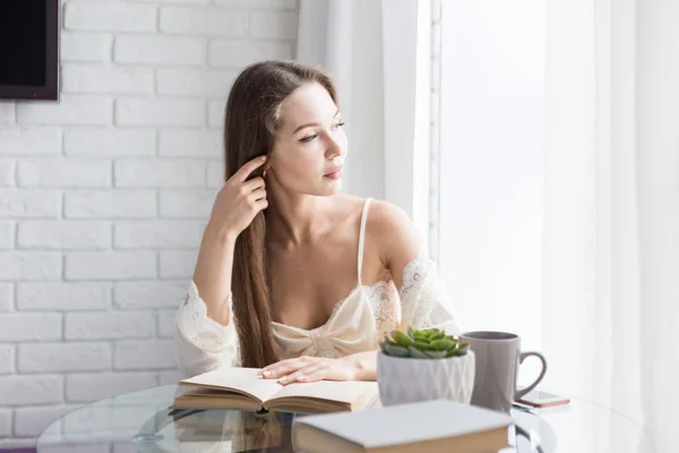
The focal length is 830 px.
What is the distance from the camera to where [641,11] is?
1.09 m

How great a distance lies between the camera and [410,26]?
209 cm

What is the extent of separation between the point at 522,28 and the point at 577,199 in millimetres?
794

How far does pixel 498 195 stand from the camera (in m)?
1.95

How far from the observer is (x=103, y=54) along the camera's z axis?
2441mm

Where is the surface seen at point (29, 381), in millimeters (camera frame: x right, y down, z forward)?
(-896, 447, 2412)

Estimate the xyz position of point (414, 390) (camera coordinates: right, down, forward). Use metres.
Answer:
(0.08, 0.18, 0.93)

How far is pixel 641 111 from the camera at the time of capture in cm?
108

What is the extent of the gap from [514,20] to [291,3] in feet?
2.83

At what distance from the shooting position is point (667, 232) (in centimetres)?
105

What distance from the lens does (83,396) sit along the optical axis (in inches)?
95.8

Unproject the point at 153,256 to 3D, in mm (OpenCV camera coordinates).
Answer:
(-551, 89, 2469)

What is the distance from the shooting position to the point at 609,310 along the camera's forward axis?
45.6 inches

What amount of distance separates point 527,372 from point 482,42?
79cm

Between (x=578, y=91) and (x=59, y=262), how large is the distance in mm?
1696

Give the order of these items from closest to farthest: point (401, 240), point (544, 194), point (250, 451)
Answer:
1. point (250, 451)
2. point (544, 194)
3. point (401, 240)

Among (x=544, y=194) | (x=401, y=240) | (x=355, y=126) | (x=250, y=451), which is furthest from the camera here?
(x=355, y=126)

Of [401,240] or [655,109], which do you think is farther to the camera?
[401,240]

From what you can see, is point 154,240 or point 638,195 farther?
point 154,240

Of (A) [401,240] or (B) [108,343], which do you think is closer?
(A) [401,240]

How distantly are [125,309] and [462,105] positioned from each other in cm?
117

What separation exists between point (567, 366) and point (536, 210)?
66cm

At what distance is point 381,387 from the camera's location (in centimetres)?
97
